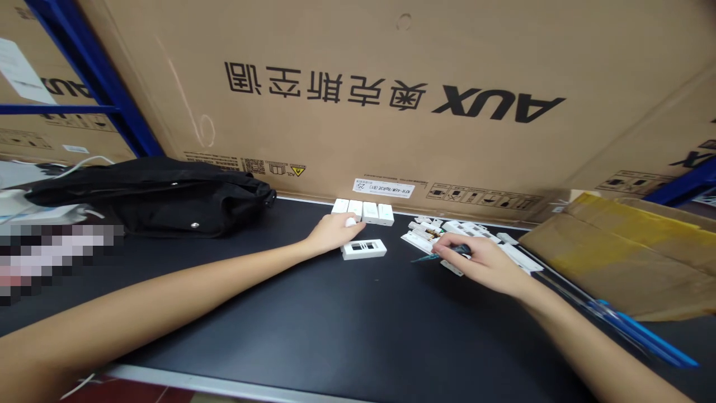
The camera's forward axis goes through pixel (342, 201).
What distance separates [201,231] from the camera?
0.319m

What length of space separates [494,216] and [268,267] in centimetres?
54.2

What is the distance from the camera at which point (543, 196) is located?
41.2 centimetres

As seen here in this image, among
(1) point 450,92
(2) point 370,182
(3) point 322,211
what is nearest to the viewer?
(1) point 450,92

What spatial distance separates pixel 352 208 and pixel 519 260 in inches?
14.37

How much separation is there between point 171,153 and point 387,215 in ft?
1.839

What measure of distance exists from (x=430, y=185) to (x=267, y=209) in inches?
15.18

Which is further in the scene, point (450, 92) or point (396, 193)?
point (396, 193)

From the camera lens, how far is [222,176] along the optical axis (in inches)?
12.30

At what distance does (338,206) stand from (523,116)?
1.318 feet

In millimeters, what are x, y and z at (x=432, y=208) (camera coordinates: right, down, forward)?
(232, 25, 456)

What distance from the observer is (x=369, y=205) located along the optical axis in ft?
1.474

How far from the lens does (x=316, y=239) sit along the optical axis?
291mm

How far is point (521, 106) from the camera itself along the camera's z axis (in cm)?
29.7

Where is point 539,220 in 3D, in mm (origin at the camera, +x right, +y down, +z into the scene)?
(501, 66, 454)

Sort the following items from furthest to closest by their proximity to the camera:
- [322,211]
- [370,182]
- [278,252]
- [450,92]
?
[322,211] > [370,182] > [450,92] > [278,252]

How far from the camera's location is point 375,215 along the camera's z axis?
1.364 feet

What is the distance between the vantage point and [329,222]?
322 millimetres

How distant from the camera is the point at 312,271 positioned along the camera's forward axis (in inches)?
11.13

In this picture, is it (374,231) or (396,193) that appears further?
(396,193)

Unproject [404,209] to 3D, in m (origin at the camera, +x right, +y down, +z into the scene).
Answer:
(0.161, 0.027, 0.458)

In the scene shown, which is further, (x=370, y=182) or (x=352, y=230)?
(x=370, y=182)

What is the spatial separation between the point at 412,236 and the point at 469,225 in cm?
15.7
